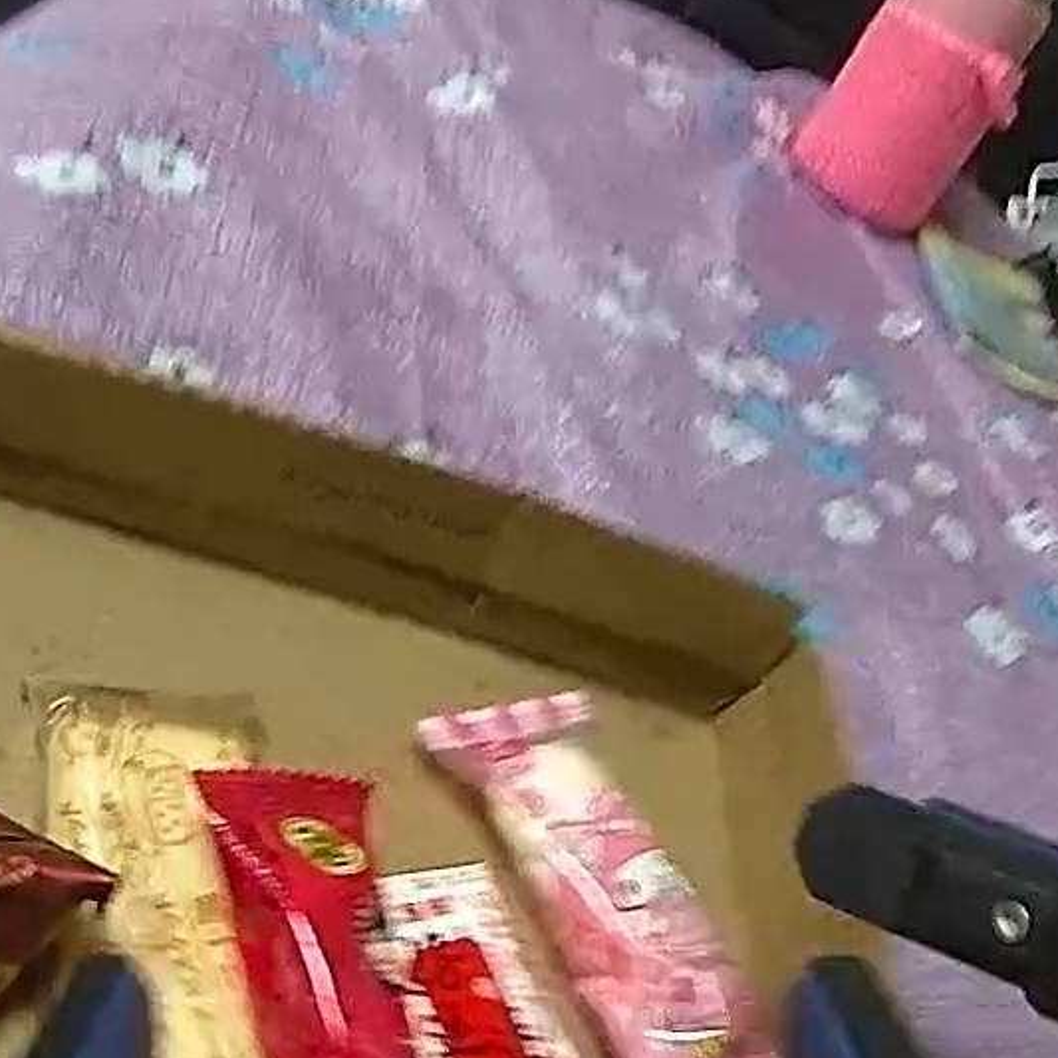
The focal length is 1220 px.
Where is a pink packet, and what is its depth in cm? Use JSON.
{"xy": [677, 1019], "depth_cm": 20.1}
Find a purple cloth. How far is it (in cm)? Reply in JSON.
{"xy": [324, 159], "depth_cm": 36.4}
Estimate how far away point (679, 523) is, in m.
0.330
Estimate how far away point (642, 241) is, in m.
0.431
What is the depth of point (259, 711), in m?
0.229
